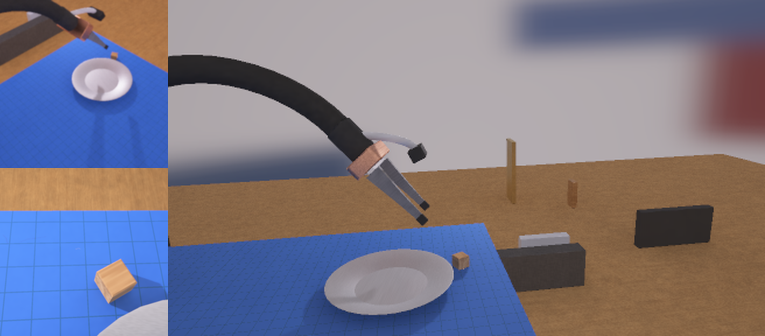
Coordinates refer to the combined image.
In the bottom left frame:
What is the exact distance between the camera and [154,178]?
1463 mm

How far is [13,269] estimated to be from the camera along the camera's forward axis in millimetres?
206

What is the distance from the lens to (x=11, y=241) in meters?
0.22

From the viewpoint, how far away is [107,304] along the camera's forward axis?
0.20 meters

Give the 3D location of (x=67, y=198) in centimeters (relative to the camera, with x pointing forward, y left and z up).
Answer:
(136.4, 9.1, 29.8)

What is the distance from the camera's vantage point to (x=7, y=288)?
199 millimetres

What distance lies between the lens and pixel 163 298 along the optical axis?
20.1cm

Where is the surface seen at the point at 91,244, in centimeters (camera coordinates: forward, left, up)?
(22.0, -0.7, 0.7)

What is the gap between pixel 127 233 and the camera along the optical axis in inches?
8.92

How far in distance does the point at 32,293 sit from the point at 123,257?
8.4cm

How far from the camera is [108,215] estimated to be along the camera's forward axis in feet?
0.77

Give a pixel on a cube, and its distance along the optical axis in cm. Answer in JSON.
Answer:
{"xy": [114, 281], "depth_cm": 18.2}
